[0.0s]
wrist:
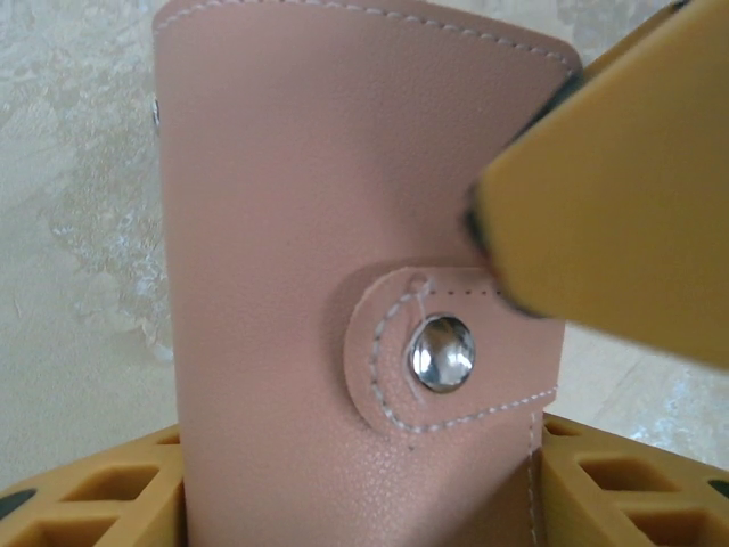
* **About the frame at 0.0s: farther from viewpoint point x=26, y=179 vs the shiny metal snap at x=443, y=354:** Point x=26, y=179
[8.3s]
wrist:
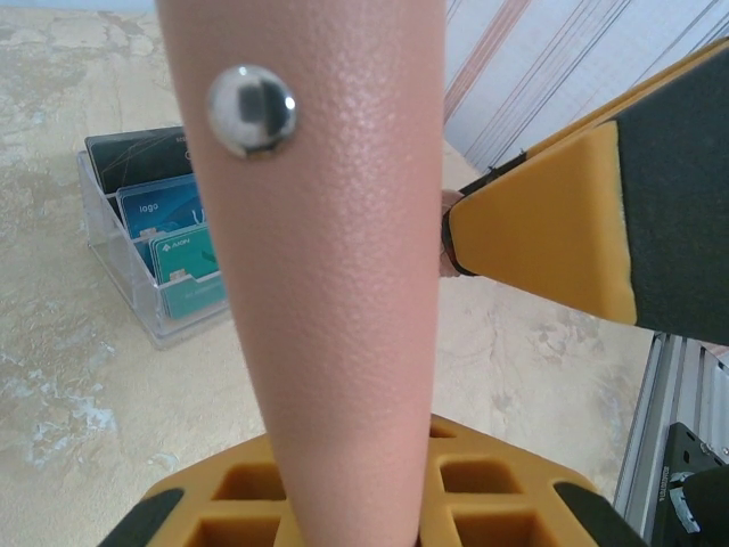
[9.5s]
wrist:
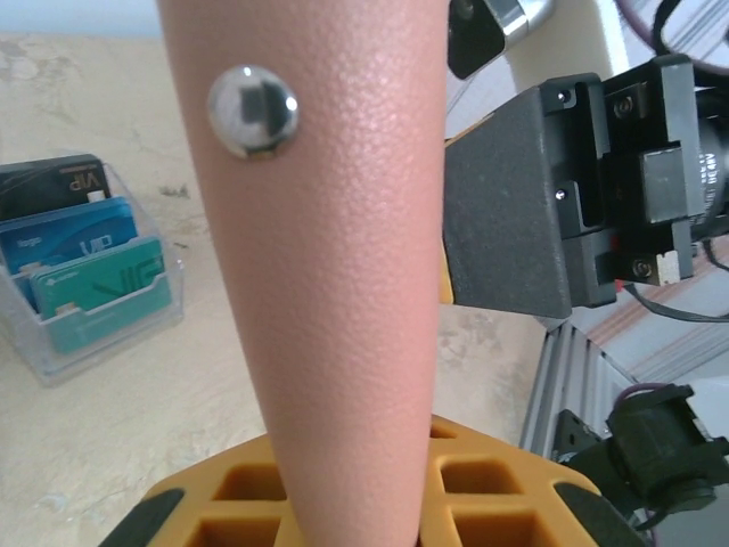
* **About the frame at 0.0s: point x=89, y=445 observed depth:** 8.1 in
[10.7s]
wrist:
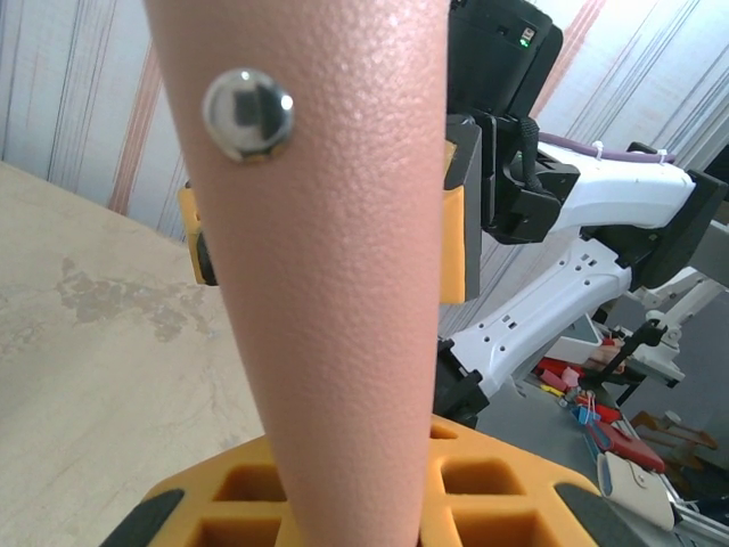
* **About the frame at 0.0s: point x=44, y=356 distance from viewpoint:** 8.6 in
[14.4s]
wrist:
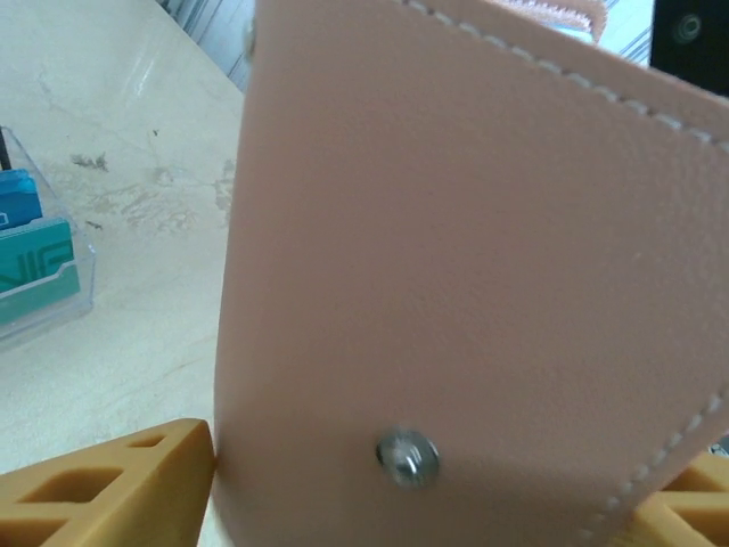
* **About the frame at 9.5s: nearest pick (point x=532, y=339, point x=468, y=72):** Point x=468, y=72
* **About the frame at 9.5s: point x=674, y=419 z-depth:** 14.4 in
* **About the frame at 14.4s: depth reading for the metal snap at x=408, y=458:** 2.6 in
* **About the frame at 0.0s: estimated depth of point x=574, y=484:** 2.5 in
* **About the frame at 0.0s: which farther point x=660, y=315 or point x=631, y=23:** Point x=631, y=23
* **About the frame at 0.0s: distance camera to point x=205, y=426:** 2.4 in
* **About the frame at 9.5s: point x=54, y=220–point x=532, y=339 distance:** 22.3 in
